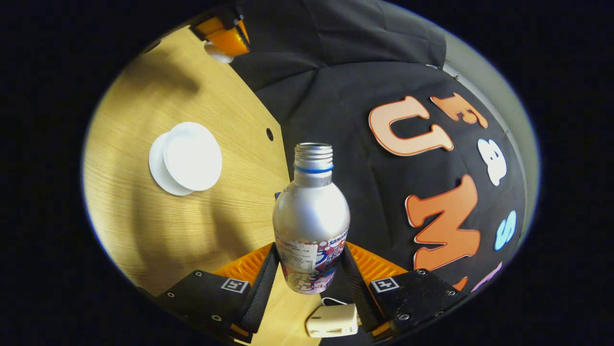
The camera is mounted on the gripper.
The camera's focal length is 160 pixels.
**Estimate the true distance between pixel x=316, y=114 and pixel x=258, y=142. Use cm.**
27.5cm

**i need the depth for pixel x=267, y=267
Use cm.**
9.4cm

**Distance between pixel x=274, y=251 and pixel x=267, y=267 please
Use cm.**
3.0cm

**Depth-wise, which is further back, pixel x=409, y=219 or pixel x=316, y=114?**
Pixel x=316, y=114

